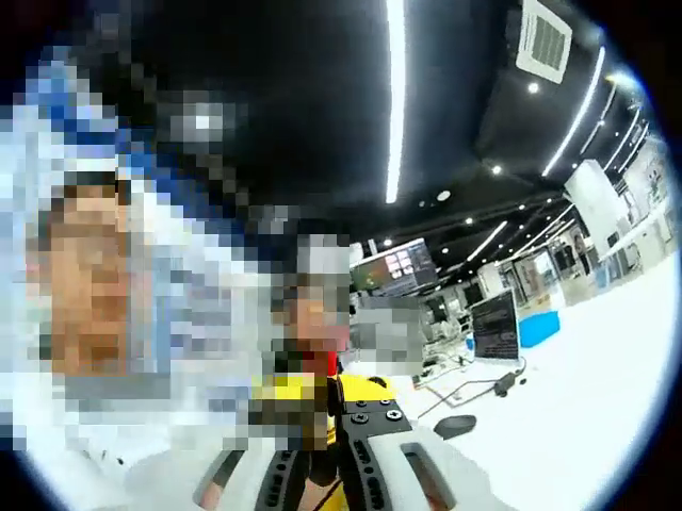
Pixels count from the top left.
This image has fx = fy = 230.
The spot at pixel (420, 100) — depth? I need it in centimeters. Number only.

189.4

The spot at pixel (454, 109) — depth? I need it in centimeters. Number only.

196.5

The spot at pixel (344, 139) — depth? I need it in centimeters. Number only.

227.9

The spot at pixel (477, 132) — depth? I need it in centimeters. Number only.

229.0

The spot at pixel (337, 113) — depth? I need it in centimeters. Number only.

193.9

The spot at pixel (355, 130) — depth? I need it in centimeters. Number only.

216.4

